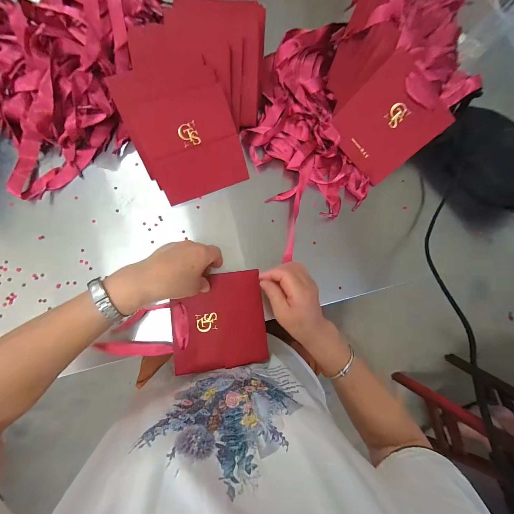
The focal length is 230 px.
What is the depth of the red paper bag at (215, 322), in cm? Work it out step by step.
Edge pixels: (221, 273), (221, 368)
Real size ≈ 14.6 cm
Size in the image = 368 − 273 = 95 px
Depth = focal length × real size / size in the image = 230 × 14.6 / 95 = 35.3 cm
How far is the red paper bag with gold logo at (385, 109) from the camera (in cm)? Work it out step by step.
Edge pixels: (361, 172), (443, 106)
Real size ≈ 17.3 cm
Size in the image = √((443 − 361)² + (172 − 106)²) = 105 px
Depth = focal length × real size / size in the image = 230 × 17.3 / 105 = 37.9 cm
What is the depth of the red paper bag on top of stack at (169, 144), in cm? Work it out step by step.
Edge pixels: (157, 67), (205, 195)
Real size ≈ 20.9 cm
Size in the image = √((205 − 157)² + (195 − 67)²) = 137 px
Depth = focal length × real size / size in the image = 230 × 20.9 / 137 = 35.1 cm
